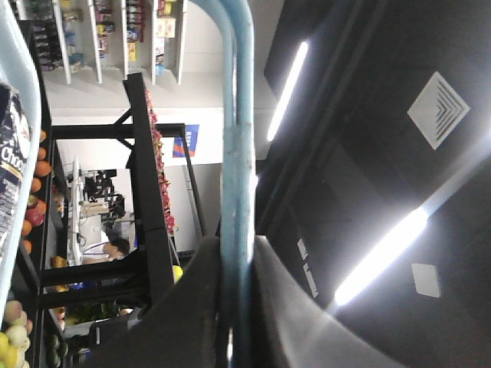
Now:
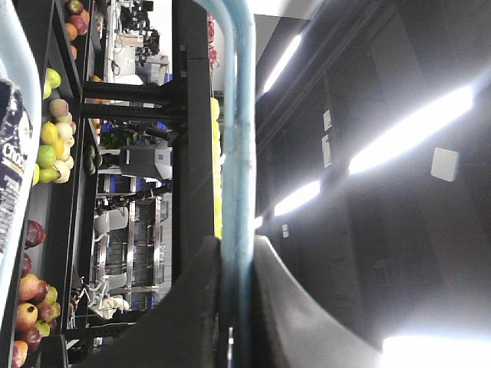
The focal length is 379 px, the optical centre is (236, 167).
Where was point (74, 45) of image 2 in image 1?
[29, 239]
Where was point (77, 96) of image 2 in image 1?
[33, 289]
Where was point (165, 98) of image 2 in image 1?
[129, 271]
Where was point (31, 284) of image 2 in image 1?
out of view
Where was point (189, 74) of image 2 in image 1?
[148, 246]
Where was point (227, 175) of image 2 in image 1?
moved
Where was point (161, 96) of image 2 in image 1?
[125, 269]
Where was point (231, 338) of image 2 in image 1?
moved
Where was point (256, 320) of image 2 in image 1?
on the gripper
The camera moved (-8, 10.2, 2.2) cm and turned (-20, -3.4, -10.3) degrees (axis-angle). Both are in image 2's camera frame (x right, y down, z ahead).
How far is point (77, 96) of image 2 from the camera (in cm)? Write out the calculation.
Same point in image 1: (33, 289)
Lens distortion: small
Without the rotation = (33, 289) rotated by (20, 3.4, 10.3) degrees = (61, 118)
Shift in y = 118 - 96 = 22 px
Pixels from centre = 118 - 167 = -49 px
Depth = (focal length × move down - pixels from centre × move ahead) / shift = (379 × 10.2 - (-49) × 2.2) / 22 = (3865.8 - (-107.8)) / 22 = 3973.6 / 22 = 180.6 cm
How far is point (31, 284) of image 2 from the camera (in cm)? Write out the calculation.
Same point in image 1: out of view, so can't triangulate
Depth ≈ 110.1 cm
